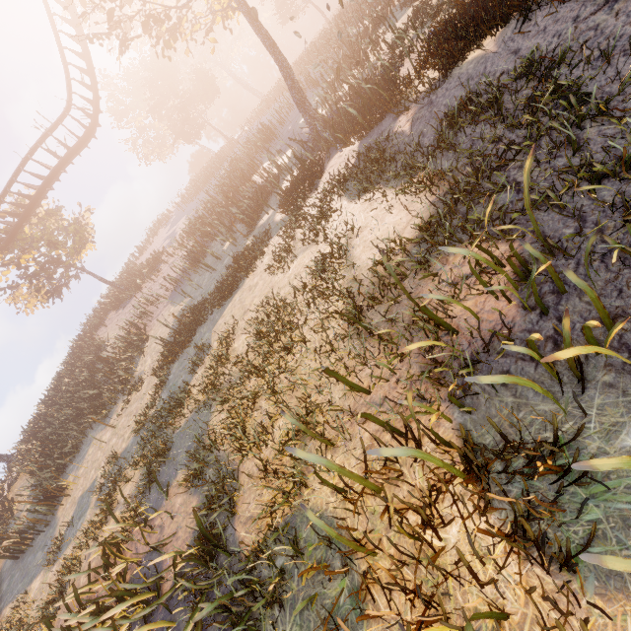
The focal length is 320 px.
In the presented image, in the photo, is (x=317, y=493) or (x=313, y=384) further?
(x=313, y=384)

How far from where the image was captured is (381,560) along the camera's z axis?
2.88 meters

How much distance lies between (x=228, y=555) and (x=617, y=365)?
5.06m

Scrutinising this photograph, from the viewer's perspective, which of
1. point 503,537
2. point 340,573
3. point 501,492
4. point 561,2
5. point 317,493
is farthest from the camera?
point 561,2

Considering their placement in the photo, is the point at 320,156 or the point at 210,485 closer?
the point at 210,485

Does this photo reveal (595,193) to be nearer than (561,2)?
Yes

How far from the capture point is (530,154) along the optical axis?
2.71 metres

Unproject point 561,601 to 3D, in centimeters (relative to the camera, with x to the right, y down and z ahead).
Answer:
(151, 175, 193)

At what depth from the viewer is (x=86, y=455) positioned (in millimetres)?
14742

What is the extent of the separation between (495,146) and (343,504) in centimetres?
549

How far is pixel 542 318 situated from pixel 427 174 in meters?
3.60

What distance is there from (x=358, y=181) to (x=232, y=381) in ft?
20.2

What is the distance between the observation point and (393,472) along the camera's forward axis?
326 centimetres

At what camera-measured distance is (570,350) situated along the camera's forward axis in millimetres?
1841

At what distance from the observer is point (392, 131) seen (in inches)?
320

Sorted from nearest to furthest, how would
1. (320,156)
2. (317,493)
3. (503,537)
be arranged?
(503,537) → (317,493) → (320,156)

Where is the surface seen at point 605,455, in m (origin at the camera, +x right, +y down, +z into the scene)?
(1.96, 0.95, 2.13)

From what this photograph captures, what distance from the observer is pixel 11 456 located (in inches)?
872

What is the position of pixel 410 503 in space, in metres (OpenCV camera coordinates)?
(0.84, 1.65, 2.77)

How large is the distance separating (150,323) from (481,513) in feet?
66.8

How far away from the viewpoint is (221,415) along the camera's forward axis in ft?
23.9

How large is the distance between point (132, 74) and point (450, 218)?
58844mm

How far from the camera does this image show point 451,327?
11.5ft
